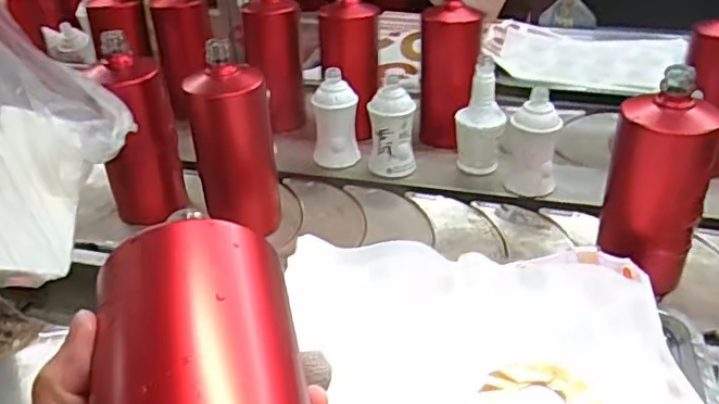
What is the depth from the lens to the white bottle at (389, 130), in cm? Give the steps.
Opposite edges: (391, 69), (391, 178)
Actual size parallel to the image plane ≈ 13.4 cm
Apparent size = 178 - 69 = 109 px
Focal length ≈ 640 px
Depth = focal length × actual size / apparent size = 640 × 13.4 / 109 = 78.7 cm
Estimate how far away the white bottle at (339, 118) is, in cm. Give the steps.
Opposite edges: (333, 67), (337, 169)
Actual size parallel to the image plane ≈ 13.0 cm
Apparent size = √((337 - 333)² + (169 - 67)²) = 102 px
Depth = focal length × actual size / apparent size = 640 × 13.0 / 102 = 81.6 cm
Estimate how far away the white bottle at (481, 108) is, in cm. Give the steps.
Opposite edges: (491, 57), (468, 174)
Actual size parallel to the image plane ≈ 14.4 cm
Apparent size = √((491 - 468)² + (174 - 57)²) = 119 px
Depth = focal length × actual size / apparent size = 640 × 14.4 / 119 = 77.4 cm
